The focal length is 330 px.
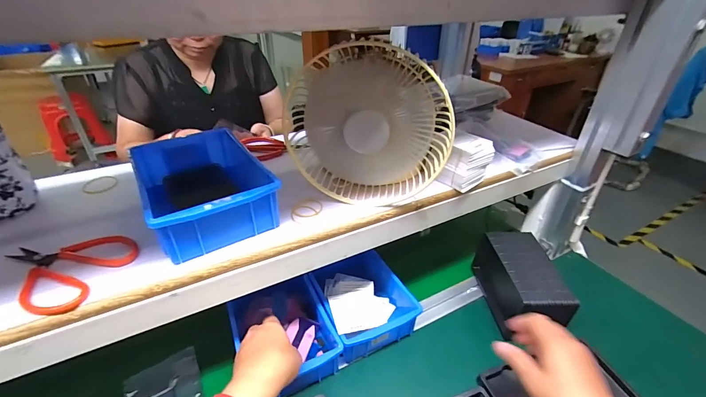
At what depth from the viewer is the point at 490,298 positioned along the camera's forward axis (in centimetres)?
58.3

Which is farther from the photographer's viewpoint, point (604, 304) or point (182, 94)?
point (182, 94)

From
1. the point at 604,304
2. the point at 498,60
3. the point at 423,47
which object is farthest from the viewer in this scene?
the point at 498,60

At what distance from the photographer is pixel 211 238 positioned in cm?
34.6

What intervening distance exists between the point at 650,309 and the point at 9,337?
2.751ft

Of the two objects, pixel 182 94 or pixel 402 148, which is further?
pixel 182 94

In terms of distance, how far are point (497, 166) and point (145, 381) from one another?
0.61 meters

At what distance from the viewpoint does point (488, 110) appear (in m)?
0.67

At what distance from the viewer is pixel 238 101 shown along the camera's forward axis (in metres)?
0.93

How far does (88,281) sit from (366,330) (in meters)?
0.33

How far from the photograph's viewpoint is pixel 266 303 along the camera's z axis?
55.9cm

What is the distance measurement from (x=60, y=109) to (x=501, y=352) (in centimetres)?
286.1

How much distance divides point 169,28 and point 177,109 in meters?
0.23

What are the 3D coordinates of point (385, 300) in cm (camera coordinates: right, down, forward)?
(5.6, 17.6, 56.6)

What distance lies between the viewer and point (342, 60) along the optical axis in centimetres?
37.6

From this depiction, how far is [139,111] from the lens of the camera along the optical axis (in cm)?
84.9

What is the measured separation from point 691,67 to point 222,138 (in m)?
2.34

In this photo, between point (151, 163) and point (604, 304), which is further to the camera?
point (604, 304)

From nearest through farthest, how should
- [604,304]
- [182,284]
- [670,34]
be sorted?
[182,284]
[670,34]
[604,304]

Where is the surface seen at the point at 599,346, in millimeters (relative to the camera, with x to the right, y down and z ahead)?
(439, 264, 583)

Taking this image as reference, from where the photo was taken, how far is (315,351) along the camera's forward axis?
0.48 m

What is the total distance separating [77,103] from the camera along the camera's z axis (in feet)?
7.08

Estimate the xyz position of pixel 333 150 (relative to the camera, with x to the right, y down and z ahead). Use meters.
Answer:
(-0.026, -0.064, 0.438)
